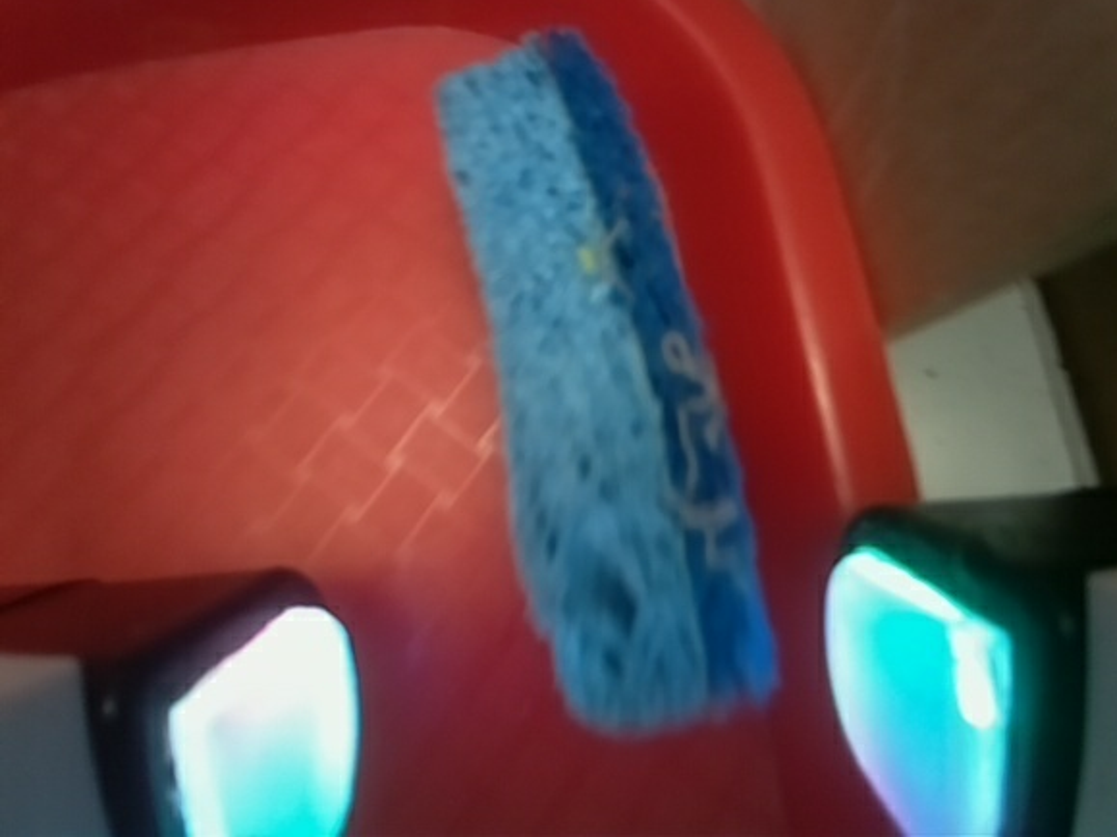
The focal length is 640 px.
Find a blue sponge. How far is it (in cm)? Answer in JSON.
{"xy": [608, 394], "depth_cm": 5.8}
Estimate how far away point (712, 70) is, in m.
0.080
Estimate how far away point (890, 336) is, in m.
0.076
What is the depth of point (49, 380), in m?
0.081
